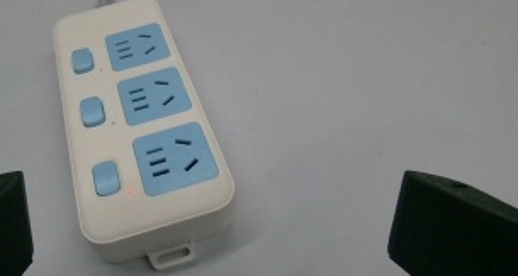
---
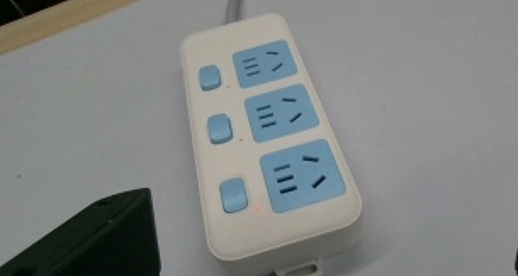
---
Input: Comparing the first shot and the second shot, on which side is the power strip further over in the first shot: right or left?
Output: left
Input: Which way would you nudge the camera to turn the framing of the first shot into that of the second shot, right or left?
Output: left
